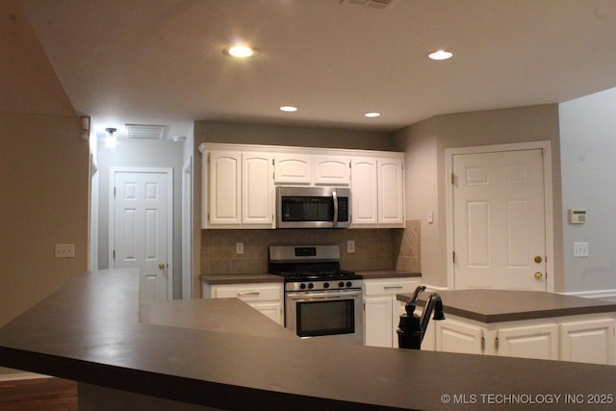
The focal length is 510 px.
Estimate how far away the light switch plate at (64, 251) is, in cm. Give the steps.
Edge pixels: (54, 250), (75, 250)
Real size ≈ 19.1 cm
Size in pixels = 75 - 54 = 21 px
Distance = focal length * real size / size in pixels = 510 * 19.1 / 21 = 463.9 cm
